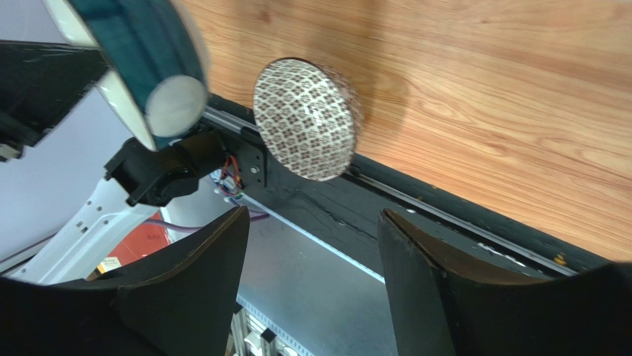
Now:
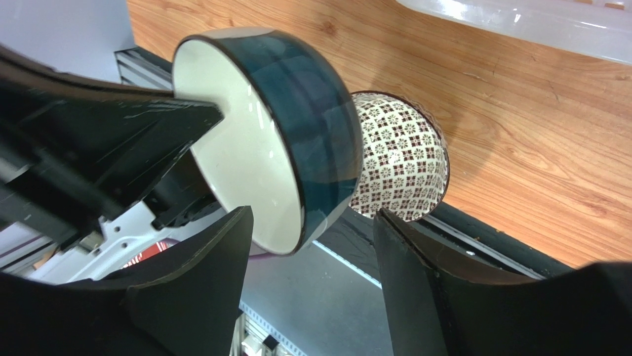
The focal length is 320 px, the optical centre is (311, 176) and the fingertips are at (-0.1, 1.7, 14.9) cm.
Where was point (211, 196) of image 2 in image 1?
[178, 174]
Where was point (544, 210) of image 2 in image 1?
[459, 157]
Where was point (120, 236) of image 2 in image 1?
[102, 214]
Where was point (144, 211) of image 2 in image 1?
[119, 189]
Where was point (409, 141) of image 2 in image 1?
[324, 101]
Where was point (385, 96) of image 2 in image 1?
[294, 60]
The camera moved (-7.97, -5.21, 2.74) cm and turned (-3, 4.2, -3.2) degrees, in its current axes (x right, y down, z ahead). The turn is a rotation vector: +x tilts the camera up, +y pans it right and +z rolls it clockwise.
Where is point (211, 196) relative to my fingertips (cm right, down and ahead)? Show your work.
Match in image 1: (178, 174)
Lens distortion: small
Without the rotation = (178, 174) rotated by (3, -4.2, 3.2) degrees = (150, 148)
Disparity in x = 150 - 211 = -61 px
Pixels from centre = 150 - 311 = -161 px
Depth = (focal length · move right - pixels from centre · move ahead) / disparity = (320 · (-7.97) - (-161) · 2.74) / (-61) = (-2550.4 - (-441.14)) / (-61) = -2109.26 / (-61) = 34.6 cm
Right of the camera ≈ -11.0 cm
Down from the camera ≈ 2.1 cm
Offset = (right, down, depth) - fingertips = (-11.0, 2.1, 34.6) - (-0.1, 1.7, 14.9) = (-10.9, 0.4, 19.7) cm
Between the fingers? no
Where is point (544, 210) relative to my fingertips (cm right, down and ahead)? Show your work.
Match in image 1: (459, 157)
Lens distortion: small
Without the rotation = (459, 157) rotated by (3, -4.2, 3.2) degrees = (433, 148)
Disparity in x = 433 - 544 = -111 px
Pixels from centre = 433 - 311 = 122 px
Depth = (focal length · move right - pixels from centre · move ahead) / disparity = (320 · (-7.97) - 122 · 2.74) / (-111) = (-2550.4 - 334.28) / (-111) = -2884.68 / (-111) = 26.0 cm
Right of the camera ≈ 19.2 cm
Down from the camera ≈ 2.7 cm
Offset = (right, down, depth) - fingertips = (19.2, 2.7, 26.0) - (-0.1, 1.7, 14.9) = (19.3, 1.0, 11.1) cm
Between the fingers? no
